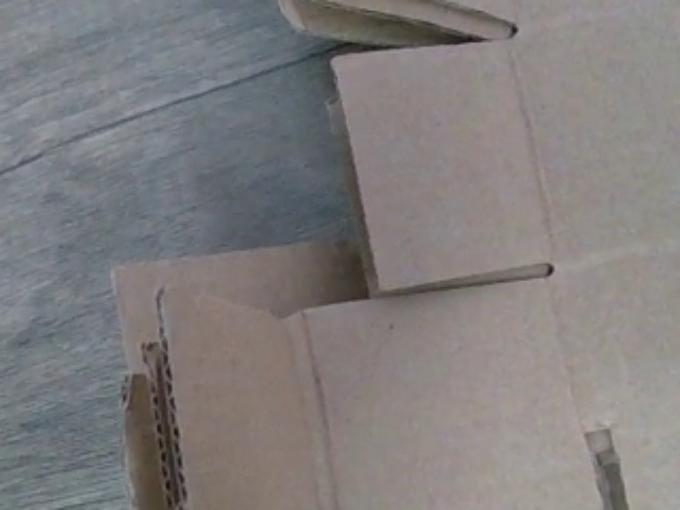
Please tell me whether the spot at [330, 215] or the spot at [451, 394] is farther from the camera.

spot at [330, 215]

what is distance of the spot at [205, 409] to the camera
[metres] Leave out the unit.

0.110

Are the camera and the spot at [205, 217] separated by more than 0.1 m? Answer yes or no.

yes

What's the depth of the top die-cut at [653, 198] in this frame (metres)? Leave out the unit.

0.166

